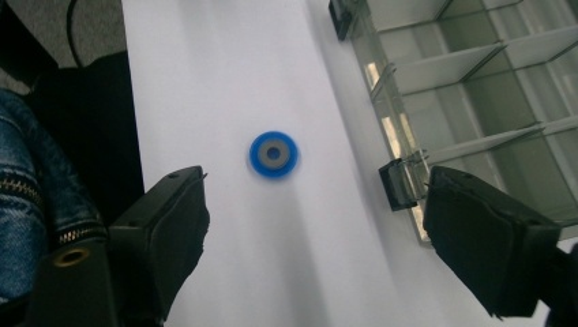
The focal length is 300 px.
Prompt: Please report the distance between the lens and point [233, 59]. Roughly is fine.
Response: around 0.20 metres

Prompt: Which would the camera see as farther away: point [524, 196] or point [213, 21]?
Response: point [213, 21]

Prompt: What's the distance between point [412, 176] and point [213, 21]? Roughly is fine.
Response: around 0.17 metres

